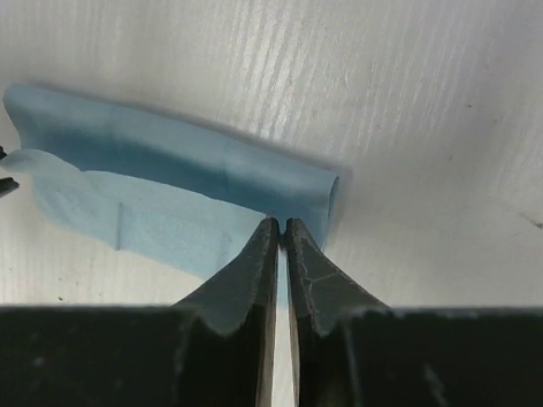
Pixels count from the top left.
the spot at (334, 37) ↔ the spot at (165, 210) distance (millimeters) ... 96
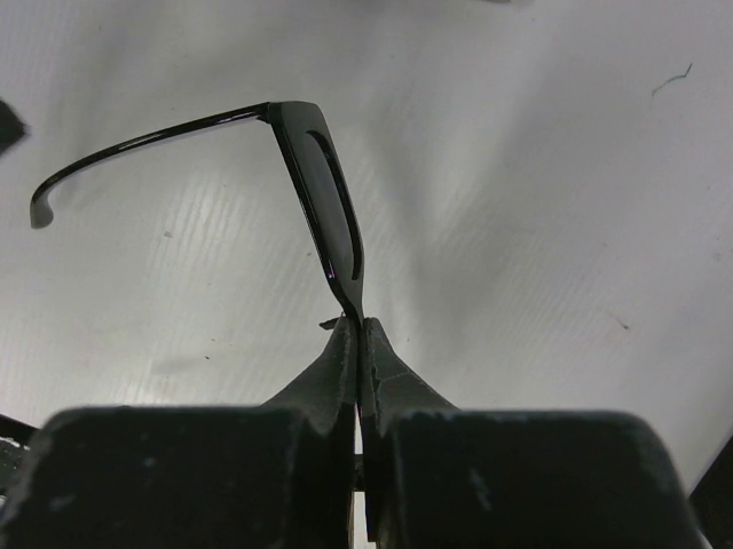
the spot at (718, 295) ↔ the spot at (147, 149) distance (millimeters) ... 277
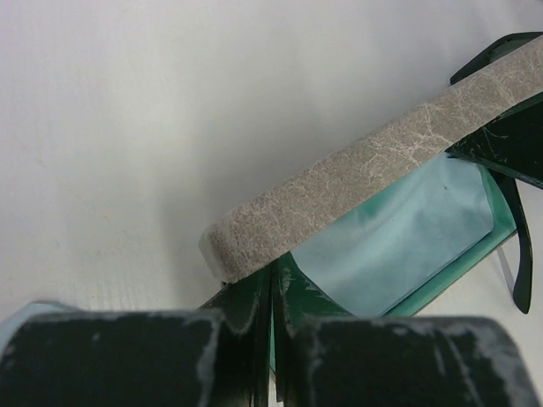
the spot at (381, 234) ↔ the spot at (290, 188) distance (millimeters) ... 98
